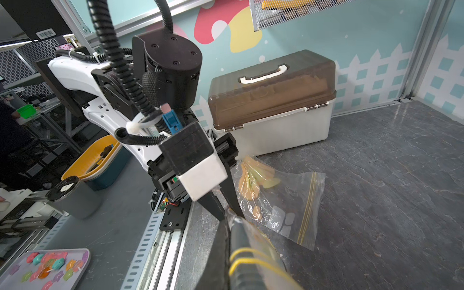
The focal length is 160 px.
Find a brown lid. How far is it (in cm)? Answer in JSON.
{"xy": [290, 83], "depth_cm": 40.7}
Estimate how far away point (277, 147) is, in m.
0.501
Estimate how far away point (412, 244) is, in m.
0.275
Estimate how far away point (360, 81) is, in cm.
58.4
